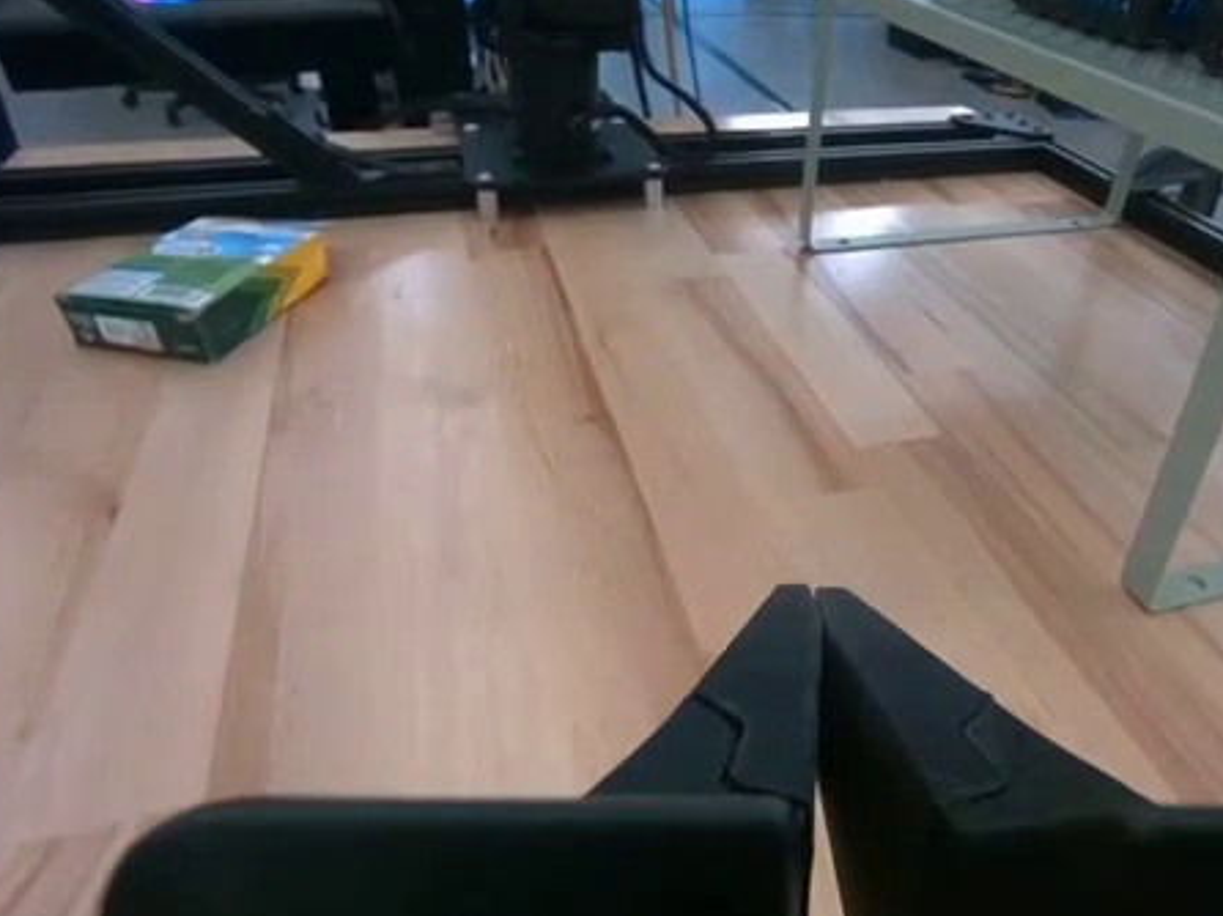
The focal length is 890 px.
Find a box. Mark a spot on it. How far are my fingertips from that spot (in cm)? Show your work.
Where the fingertips would meet: pixel (827, 622), depth ≈ 10.9 cm
Box: pixel (190, 297), depth ≈ 39.7 cm
Ahead = object depth - fingertip depth = 39.7 - 10.9 = 28.8 cm
Right of the fingertips ≈ -25.8 cm
Down from the fingertips ≈ -9.7 cm
Total distance = sqrt(ahead^2 + right^2 + down^2) = sqrt(28.8^2 + (-25.8)^2 + (-9.7)^2) = 39.9 cm
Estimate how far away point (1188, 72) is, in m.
0.290
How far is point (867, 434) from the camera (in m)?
0.381
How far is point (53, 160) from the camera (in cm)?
58.4
